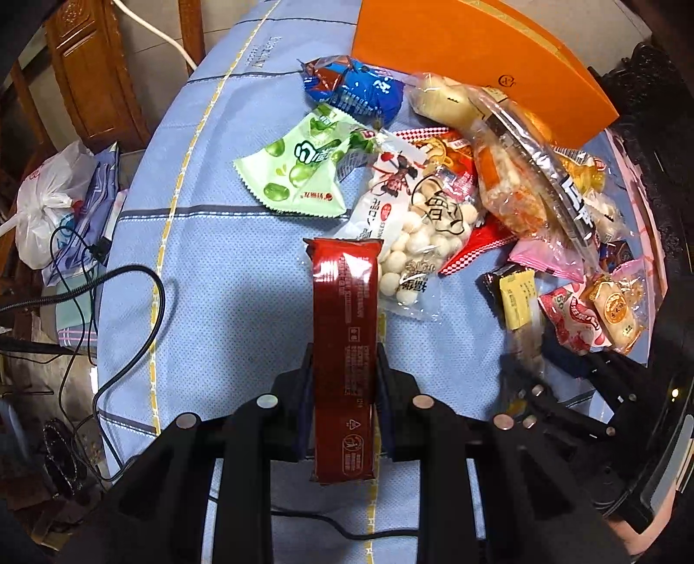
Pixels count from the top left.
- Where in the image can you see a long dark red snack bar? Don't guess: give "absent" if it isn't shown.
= column 343, row 304
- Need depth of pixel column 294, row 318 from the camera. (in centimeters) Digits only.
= 16.7
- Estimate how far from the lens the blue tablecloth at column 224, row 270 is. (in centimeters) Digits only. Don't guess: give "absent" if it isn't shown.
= 16.7
